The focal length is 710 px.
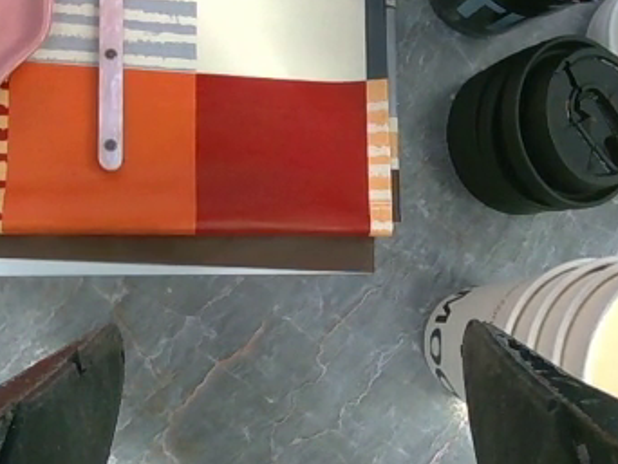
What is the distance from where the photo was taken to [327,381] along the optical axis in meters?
0.381

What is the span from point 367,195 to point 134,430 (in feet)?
0.563

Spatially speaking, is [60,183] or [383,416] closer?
[60,183]

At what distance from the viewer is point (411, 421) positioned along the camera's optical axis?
0.392m

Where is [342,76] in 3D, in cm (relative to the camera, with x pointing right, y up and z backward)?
(1.8, 8.4, -38.8)

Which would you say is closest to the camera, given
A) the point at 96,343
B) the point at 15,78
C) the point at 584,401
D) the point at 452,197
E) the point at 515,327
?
the point at 584,401

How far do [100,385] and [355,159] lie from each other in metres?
0.270

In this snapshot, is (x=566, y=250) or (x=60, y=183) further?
(x=566, y=250)

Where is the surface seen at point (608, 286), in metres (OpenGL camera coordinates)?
(0.106, -0.019, -0.251)

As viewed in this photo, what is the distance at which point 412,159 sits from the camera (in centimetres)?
40.3

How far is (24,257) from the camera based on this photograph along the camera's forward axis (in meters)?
0.345

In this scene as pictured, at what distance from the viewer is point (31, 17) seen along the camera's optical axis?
0.338 m

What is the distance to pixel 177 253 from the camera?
36.4 centimetres

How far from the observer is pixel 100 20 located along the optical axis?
1.166 feet

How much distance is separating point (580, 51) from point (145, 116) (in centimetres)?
22.1

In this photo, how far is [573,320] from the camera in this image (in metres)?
0.251

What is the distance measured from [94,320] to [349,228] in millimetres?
139

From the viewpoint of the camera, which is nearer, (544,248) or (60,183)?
(60,183)

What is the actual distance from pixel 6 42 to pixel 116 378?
0.255m

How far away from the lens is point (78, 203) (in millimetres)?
349

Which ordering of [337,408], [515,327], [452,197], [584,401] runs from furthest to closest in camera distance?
1. [452,197]
2. [337,408]
3. [515,327]
4. [584,401]

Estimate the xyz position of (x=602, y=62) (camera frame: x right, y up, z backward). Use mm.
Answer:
(148, 86, -360)
